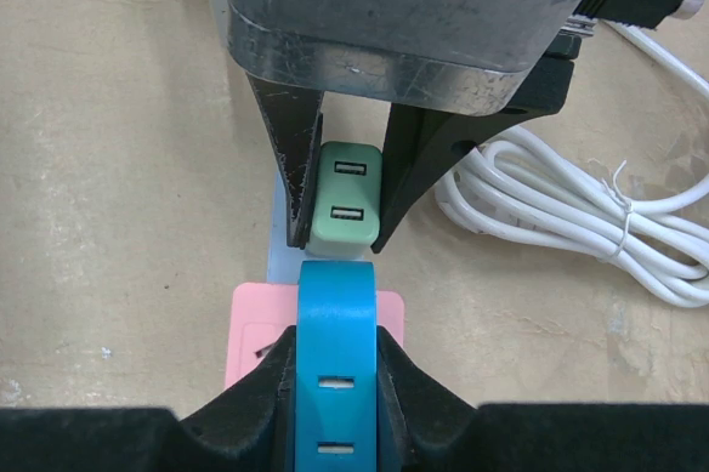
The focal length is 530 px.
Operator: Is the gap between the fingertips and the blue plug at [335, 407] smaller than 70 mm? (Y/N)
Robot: Y
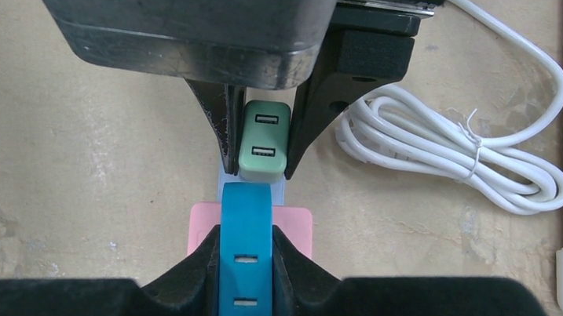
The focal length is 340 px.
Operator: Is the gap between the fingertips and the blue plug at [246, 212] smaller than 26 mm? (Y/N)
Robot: N
